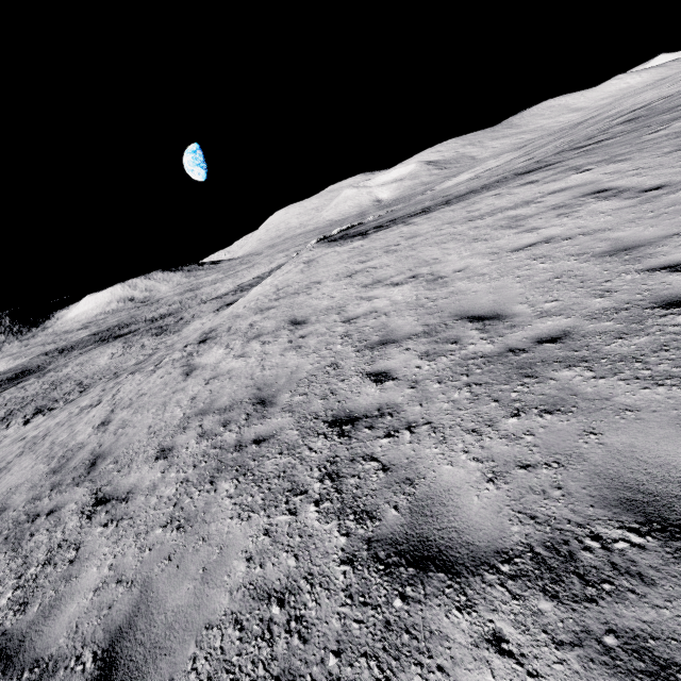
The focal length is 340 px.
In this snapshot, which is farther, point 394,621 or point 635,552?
point 394,621

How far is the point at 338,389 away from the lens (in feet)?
17.9

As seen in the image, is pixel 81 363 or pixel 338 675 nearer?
pixel 338 675

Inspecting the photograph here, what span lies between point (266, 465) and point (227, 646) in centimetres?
200

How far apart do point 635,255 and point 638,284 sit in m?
1.03

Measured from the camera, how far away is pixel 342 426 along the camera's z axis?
14.6 ft

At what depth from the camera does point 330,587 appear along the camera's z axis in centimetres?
253

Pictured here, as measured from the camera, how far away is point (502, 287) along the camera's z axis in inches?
243

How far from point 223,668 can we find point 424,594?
1463mm

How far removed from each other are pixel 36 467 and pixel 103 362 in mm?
49850

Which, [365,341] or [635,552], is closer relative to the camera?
[635,552]

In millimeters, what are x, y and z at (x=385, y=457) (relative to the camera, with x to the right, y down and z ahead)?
(473, 1218, 3559)

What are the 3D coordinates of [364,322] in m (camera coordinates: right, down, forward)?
(0.54, -0.40, 7.70)

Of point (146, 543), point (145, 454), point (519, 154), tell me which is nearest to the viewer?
point (146, 543)

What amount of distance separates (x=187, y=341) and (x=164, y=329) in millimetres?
42253

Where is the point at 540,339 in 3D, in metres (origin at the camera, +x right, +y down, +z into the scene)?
(2.51, -0.01, 4.29)

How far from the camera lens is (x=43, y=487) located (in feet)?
23.6

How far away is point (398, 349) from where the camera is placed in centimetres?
579

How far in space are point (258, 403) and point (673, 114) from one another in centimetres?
1693

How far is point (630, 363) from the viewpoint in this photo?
321 cm

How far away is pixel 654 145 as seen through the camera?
9.55m

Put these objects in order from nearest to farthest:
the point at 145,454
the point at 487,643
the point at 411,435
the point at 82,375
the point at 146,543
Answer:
the point at 487,643 < the point at 411,435 < the point at 146,543 < the point at 145,454 < the point at 82,375

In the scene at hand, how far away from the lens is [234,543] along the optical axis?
3.34 m
